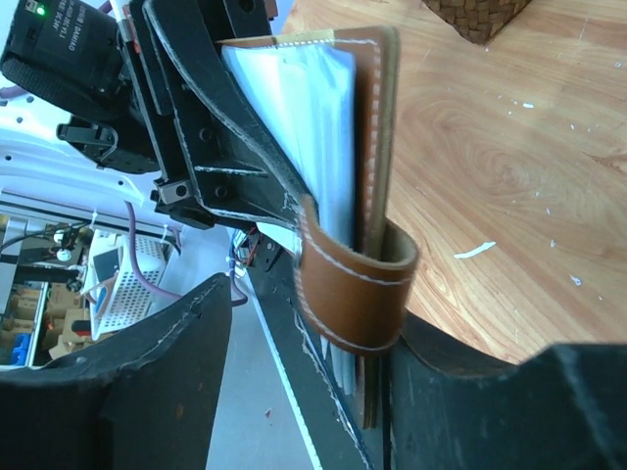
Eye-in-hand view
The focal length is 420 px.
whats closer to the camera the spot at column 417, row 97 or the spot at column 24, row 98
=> the spot at column 24, row 98
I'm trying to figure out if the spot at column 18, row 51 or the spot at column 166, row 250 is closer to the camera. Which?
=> the spot at column 18, row 51
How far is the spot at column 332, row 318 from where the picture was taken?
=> approx. 0.084 meters
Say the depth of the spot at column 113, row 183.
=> approx. 0.473 meters
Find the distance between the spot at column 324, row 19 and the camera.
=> approx. 0.574 meters
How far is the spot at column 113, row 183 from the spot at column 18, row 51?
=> approx. 0.266 meters
